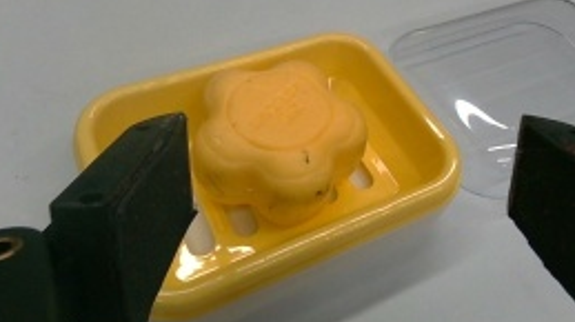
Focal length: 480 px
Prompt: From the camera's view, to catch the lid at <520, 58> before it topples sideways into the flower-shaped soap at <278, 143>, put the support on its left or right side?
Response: left

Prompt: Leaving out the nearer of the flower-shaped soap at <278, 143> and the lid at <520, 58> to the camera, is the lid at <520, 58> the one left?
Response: yes

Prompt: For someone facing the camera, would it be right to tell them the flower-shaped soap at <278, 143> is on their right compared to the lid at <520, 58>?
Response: yes

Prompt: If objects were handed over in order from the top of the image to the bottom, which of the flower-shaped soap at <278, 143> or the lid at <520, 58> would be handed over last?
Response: the flower-shaped soap

